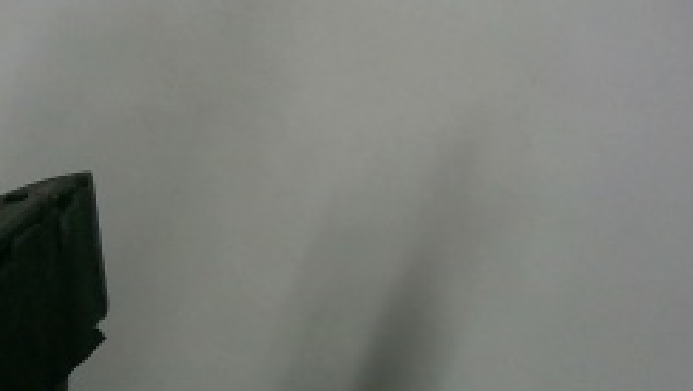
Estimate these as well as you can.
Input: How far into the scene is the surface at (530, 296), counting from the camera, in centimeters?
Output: 16.8 centimeters
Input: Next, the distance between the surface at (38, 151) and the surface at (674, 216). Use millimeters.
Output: 179 millimeters
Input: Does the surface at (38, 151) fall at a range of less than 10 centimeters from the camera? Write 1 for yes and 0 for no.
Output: 0
